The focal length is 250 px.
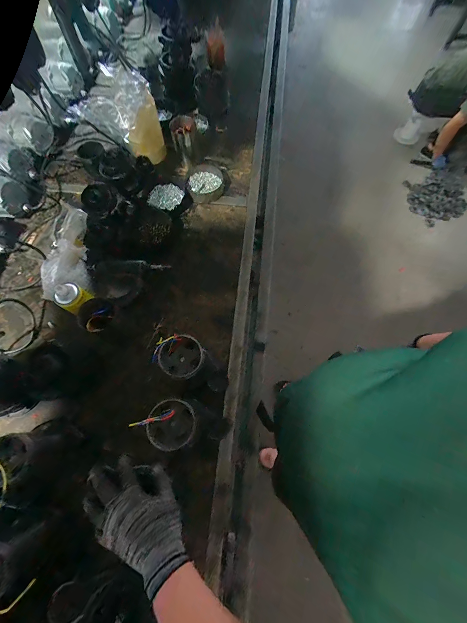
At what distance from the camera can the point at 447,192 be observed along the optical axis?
2072mm

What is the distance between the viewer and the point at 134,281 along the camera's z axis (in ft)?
2.624

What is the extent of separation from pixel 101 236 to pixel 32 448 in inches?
22.39

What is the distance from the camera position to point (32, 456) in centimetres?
52.1

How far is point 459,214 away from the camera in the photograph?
2131mm

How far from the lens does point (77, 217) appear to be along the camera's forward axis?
748 millimetres

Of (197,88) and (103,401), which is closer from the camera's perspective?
(103,401)

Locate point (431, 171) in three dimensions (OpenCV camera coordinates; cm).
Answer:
(165.3, -116.8, 212.1)

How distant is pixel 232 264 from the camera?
831 mm

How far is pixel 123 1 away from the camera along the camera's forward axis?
1.263m

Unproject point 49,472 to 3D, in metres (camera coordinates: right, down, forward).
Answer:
(-0.380, 0.334, 0.526)

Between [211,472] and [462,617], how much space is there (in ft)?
1.833

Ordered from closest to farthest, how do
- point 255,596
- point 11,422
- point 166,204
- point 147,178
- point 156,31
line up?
1. point 255,596
2. point 11,422
3. point 166,204
4. point 147,178
5. point 156,31

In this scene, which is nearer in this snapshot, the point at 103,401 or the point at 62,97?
the point at 103,401

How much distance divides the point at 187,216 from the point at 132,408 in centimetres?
63.5

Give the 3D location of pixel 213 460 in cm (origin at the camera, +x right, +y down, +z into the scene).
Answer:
(-5.0, 37.7, 64.4)

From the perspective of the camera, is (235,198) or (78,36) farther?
(78,36)

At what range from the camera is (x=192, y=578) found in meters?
0.357

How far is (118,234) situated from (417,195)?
88.67 inches

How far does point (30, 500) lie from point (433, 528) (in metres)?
0.645

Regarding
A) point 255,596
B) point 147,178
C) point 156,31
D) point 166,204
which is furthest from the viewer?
point 156,31

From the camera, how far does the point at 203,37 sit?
3.993 ft

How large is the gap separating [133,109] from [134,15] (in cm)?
102.2
